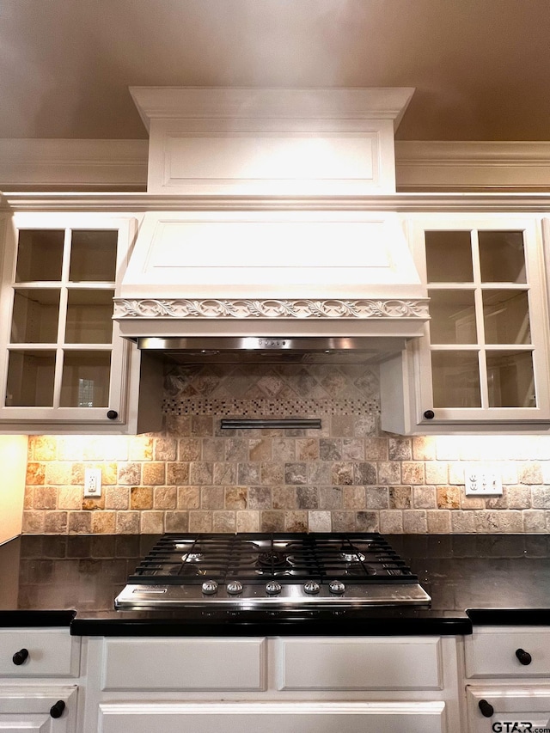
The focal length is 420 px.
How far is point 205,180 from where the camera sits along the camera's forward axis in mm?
1646

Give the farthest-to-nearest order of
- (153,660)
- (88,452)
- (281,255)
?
(88,452), (281,255), (153,660)

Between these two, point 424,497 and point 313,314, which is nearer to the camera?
point 313,314

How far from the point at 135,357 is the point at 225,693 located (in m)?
1.09

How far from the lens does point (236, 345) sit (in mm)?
1420

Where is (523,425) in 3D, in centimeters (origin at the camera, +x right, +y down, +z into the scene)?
(91, 22, 153)

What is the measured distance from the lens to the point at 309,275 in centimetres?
140

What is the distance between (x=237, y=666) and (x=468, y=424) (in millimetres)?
1082

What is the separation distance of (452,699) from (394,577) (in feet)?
1.07

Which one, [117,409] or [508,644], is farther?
[117,409]

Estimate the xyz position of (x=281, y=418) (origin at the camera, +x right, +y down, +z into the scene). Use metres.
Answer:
(0.03, 0.23, 1.85)

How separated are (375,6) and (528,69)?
0.69 metres

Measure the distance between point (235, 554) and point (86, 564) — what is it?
55 cm

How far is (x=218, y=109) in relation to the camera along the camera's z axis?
165 cm

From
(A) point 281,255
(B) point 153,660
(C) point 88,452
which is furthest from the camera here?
(C) point 88,452

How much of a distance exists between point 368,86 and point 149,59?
0.83 m

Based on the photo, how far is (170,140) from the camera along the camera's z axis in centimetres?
166

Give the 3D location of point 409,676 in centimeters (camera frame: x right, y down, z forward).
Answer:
(37, 86, 116)

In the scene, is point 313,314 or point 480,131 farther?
point 480,131

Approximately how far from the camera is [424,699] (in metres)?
1.16

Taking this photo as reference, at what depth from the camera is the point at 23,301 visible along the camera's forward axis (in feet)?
5.20

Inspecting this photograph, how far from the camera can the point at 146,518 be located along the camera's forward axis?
181 centimetres

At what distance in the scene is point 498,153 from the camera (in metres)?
1.94
